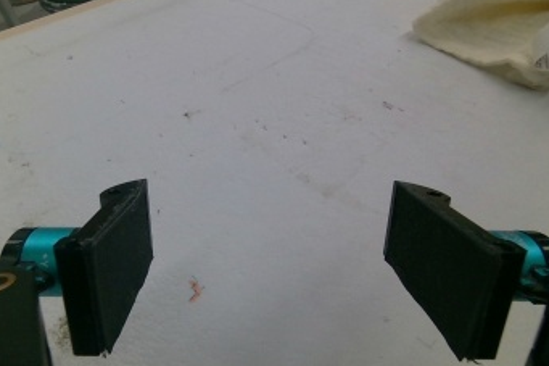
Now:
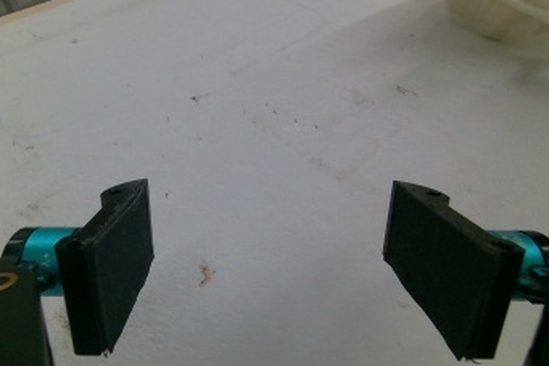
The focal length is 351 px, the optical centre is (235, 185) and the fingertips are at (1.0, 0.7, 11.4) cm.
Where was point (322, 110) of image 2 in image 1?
[311, 126]
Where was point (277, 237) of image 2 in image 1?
[265, 253]
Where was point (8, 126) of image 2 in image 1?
[5, 143]
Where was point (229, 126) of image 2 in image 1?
[220, 142]
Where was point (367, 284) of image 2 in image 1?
[352, 299]
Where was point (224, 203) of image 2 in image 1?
[214, 220]
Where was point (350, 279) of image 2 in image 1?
[335, 295]
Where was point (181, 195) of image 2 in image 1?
[172, 212]
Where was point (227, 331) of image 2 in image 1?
[216, 346]
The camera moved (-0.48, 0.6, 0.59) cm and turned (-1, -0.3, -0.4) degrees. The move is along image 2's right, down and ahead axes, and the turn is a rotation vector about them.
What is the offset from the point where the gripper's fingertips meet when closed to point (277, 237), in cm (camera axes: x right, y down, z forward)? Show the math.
Match in image 1: (265, 253)
Lens distortion: small
With the camera's turn undone = (265, 253) rotated by (1, 0.3, 0.4) degrees = (266, 247)
Shift in x = 266 − 277 = -11 px
Pixels from centre = 266 − 235 = 31 px
Depth = (focal length × move right − pixels from centre × move ahead) / shift = (351 × (-0.48) − 31 × 0.59) / (-11) = (-168.48 − 18.29) / (-11) = -186.77 / (-11) = 17.0 cm
Right of the camera = (x − centre x) × depth / focal length = (277 − 235) × 17.0 / 351 = 2.0 cm
Down from the camera = (y − centre y) × depth / focal length = (237 − 185) × 17.0 / 351 = 2.5 cm
Offset = (right, down, depth) − fingertips = (2.0, 2.5, 17.0) − (1.0, 0.7, 11.4) = (1.0, 1.8, 5.6) cm
If I closed now, would that point be between the fingertips? no
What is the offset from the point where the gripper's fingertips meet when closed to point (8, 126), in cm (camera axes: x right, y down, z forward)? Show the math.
Match in image 1: (5, 143)
Lens distortion: small
With the camera's turn undone = (5, 143) rotated by (1, 0.3, 0.4) degrees = (7, 135)
Shift in y = 135 − 126 = 9 px, too small to triangulate
Estimated depth ≈ 24.5 cm
Right of the camera ≈ -16.0 cm
Down from the camera ≈ -4.2 cm
Offset = (right, down, depth) − fingertips = (-16.0, -4.2, 24.5) − (1.0, 0.7, 11.4) = (-17.0, -4.9, 13.1) cm
If I closed now, would that point be between the fingertips? no
